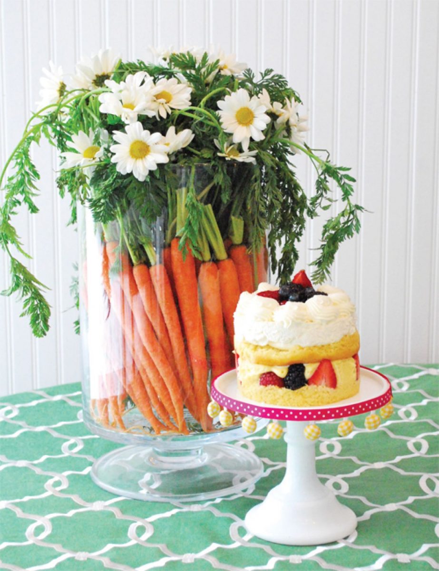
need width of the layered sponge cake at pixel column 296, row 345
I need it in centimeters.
10.5 centimeters

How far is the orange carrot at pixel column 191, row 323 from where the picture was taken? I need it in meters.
0.955 meters

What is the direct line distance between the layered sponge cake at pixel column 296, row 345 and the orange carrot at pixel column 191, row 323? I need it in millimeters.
113 millimeters

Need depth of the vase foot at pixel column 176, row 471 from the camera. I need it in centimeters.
102.6 centimeters

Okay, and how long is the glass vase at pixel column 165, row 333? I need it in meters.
0.268 meters

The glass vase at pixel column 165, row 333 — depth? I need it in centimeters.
95.5 centimeters

